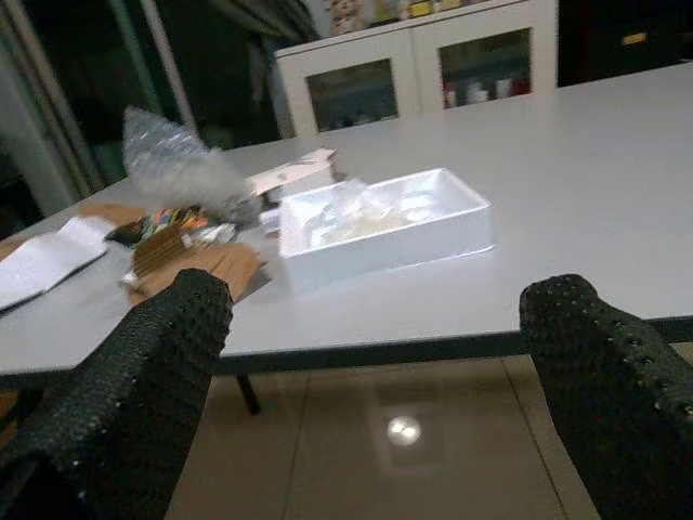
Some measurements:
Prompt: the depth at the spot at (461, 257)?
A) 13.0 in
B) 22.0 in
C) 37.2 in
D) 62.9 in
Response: A)

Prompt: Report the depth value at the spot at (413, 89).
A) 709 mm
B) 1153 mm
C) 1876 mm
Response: B)

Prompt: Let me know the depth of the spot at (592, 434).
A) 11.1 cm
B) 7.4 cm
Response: B)

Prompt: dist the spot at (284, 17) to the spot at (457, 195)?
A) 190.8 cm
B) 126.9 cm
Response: B)

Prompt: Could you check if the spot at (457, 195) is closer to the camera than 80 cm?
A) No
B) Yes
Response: B)

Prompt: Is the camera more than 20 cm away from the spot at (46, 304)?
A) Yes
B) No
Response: A)

